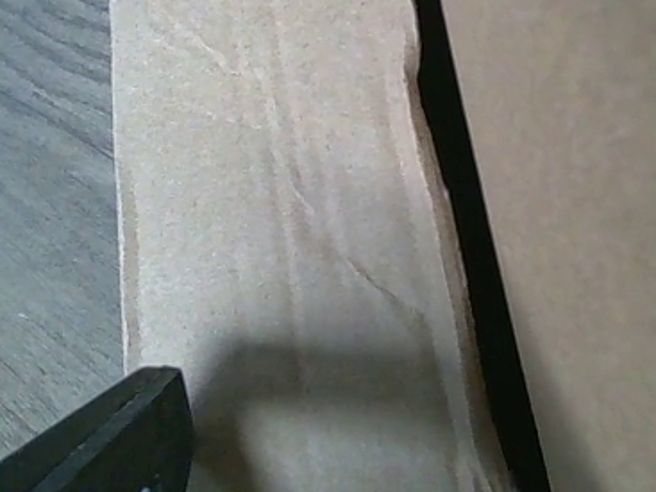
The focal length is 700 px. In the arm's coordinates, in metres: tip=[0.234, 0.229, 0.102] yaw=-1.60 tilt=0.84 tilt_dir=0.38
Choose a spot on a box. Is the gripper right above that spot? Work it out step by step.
Box: at (324, 272)
Going straight down, the gripper lands at: (417, 409)
Gap right in the picture ≈ -0.009 m
Gap up in the picture ≈ 0.018 m
Picture right, in the arm's axes = (cos(yaw), sin(yaw)) = (cos(-1.60), sin(-1.60)) = (-0.029, -1.000)
Picture up, in the arm's axes = (-sin(yaw), cos(yaw)) = (1.000, -0.029)
Move = gap right × picture right + gap up × picture up = -0.009 × (-0.029, -1.000) + 0.018 × (1.000, -0.029) = (0.018, 0.008) m
Target = tip + move = (0.234, 0.229) + (0.018, 0.008) = (0.252, 0.237) m
Distance to move = √(0.018² + 0.008²) = 0.01970 m
Lined up (within 0.02 m)? 0.01970 < 0.02, so yes
